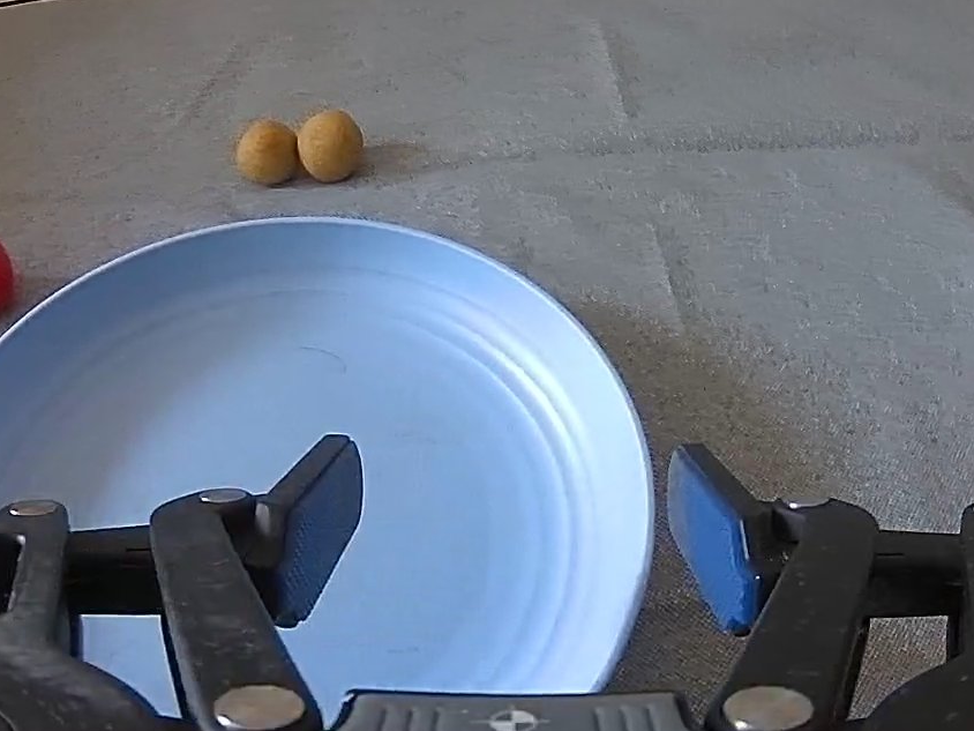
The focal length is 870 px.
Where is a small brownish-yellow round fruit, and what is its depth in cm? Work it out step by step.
Pixel: (328, 140)
Endpoints: (314, 114), (346, 177)
Size in the image = sqrt((346 - 314)**2 + (177 - 114)**2) = 71 px
Actual size ~ 2.8 cm
Distance = focal length * actual size / size in the image = 870 * 2.8 / 71 = 34.3 cm
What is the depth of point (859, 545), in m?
0.09
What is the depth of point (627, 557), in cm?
18.7
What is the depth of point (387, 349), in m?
0.26
